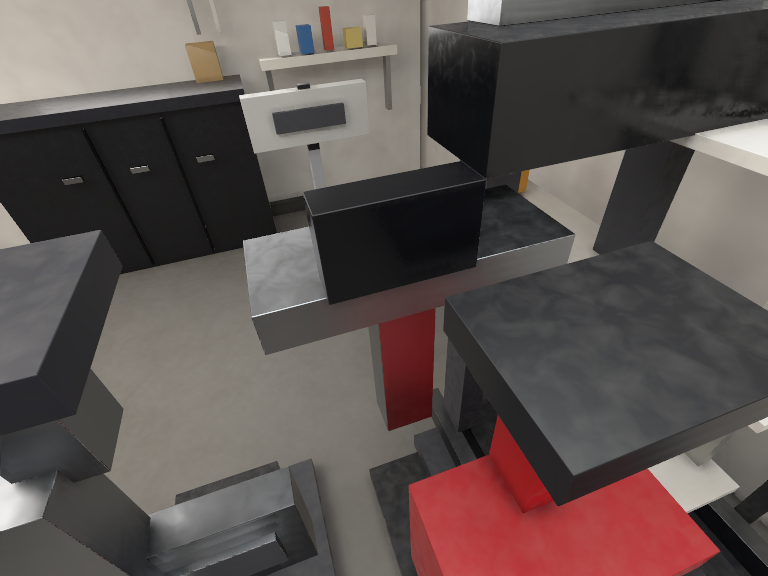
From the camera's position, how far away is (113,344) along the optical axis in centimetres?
273.8

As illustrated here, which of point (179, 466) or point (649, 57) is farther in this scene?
point (179, 466)

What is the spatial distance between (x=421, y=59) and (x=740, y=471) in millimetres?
3732

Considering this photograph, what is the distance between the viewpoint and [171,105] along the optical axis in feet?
9.023

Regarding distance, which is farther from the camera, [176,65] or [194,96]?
[176,65]

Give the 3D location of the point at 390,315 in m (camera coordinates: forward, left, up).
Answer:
(0.710, -0.012, -0.049)

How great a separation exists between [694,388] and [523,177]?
1571 millimetres

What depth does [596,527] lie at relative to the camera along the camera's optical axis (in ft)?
2.847

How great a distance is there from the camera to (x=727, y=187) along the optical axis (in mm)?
1497

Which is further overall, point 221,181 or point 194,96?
point 221,181

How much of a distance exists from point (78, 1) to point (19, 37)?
18.99 inches

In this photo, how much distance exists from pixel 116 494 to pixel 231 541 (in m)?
0.290

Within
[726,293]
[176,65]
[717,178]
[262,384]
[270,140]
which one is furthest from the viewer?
[176,65]

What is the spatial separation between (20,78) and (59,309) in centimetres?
356.3

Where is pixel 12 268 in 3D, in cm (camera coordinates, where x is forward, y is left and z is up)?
(61.1, 57.5, 3.0)

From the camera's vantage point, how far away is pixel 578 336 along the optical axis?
1.658 ft

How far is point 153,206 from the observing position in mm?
3152

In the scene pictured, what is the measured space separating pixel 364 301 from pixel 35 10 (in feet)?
11.910

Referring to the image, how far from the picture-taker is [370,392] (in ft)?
7.585

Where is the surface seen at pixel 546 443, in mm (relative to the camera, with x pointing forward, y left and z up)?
(405, -166, -159)

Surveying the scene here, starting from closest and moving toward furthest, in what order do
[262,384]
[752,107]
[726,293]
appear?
[726,293] → [752,107] → [262,384]

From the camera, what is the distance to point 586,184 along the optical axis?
2.155m

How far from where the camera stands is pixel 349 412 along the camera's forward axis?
2216 millimetres
